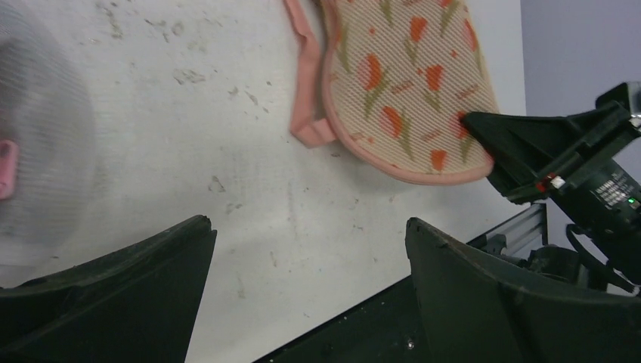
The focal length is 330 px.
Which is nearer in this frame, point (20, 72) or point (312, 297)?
point (20, 72)

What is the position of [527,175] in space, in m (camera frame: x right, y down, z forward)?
(0.177, -0.009, 0.275)

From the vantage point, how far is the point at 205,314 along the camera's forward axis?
0.782 feet

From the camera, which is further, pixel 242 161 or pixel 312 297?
pixel 312 297

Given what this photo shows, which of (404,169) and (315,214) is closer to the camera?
(404,169)

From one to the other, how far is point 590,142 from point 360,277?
0.231 m

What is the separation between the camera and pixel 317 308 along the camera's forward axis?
0.305 metres

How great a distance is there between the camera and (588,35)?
57.2 cm

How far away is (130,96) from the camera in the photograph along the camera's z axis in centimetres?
20.6

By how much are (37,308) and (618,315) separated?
0.299ft

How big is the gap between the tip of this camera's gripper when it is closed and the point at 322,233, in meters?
0.161

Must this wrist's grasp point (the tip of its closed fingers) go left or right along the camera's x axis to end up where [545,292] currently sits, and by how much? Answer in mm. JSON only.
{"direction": "right", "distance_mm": 51}

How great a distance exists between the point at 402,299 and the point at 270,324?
0.587ft

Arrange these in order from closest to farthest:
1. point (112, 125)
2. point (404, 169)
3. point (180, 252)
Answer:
point (180, 252) → point (112, 125) → point (404, 169)

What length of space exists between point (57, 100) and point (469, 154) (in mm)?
289

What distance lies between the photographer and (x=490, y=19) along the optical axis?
52.4 centimetres

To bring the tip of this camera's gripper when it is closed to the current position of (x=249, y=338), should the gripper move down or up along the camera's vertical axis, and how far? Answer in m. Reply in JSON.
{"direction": "down", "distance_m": 0.105}

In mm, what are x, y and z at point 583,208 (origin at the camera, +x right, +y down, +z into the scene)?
(224, 19, 273)

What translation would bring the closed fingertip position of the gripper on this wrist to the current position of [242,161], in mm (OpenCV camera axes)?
(-54, -36, 106)

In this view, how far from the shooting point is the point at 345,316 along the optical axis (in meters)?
0.329

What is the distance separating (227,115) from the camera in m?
0.247

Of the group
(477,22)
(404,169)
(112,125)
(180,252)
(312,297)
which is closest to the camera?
(180,252)

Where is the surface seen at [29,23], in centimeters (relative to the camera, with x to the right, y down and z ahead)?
(-15.7, -8.7, 17.5)

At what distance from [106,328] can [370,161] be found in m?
0.227

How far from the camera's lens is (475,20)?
1.613ft

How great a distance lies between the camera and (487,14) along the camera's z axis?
51.9 centimetres

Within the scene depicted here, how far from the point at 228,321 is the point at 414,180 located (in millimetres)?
189
